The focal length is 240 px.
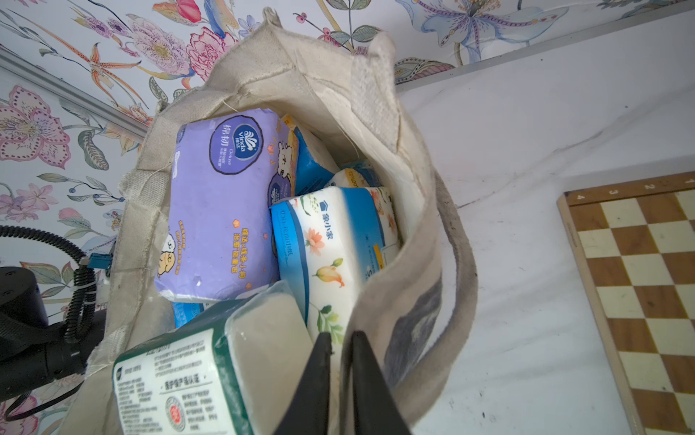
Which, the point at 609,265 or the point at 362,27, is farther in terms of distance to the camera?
the point at 362,27

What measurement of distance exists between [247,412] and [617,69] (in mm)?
500

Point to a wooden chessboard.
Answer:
(639, 282)

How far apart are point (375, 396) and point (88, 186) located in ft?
2.997

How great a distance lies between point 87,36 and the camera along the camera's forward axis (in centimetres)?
48.6

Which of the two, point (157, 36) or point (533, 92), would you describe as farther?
point (157, 36)

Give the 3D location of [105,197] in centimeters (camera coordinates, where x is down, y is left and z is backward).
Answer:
(-3.0, 66.3, -68.7)

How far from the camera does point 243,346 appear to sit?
0.115 metres

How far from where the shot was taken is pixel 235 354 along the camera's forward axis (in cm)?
11.2

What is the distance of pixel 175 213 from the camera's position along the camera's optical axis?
18.7 cm

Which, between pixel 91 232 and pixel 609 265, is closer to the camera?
pixel 609 265

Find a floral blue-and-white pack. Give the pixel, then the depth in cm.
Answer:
[330,241], 14.9 cm

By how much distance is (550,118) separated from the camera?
323 millimetres

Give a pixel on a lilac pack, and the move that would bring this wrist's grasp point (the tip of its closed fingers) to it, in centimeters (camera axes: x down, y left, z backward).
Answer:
[222,210], offset (-4.9, 8.4, -7.8)

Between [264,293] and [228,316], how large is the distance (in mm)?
23

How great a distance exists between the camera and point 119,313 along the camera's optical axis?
0.819 ft

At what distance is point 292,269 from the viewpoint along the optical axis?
15.9cm

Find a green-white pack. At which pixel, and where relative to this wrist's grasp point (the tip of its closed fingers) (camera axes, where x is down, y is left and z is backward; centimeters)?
[180, 380], offset (2.9, 8.0, -2.5)

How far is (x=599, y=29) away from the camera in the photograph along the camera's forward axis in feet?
1.100

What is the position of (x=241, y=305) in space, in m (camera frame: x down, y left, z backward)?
(0.049, 0.054, -0.134)

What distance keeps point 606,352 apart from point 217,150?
39.1 centimetres
